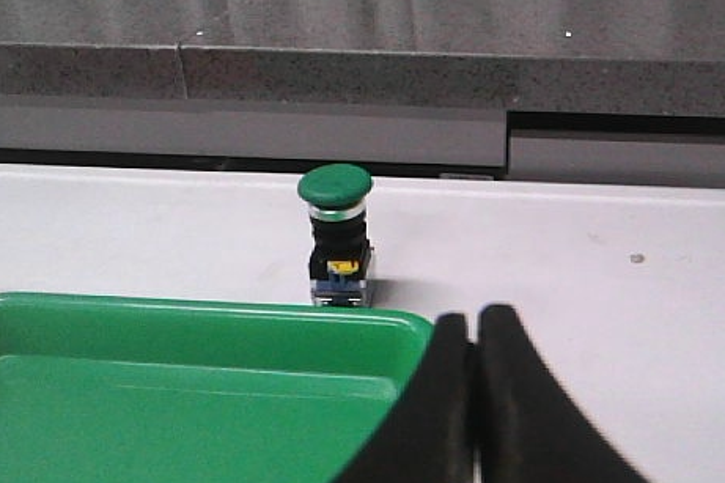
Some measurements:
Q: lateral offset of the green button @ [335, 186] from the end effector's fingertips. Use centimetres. 7.3 cm to the left.
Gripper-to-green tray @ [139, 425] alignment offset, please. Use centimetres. 15.2 cm to the left; 16.5 cm down.
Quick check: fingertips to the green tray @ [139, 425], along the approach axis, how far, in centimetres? 18.6 cm.
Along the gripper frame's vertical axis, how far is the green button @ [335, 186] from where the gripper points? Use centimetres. 8.2 cm down.
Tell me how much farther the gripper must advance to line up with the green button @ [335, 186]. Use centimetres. 26.6 cm.
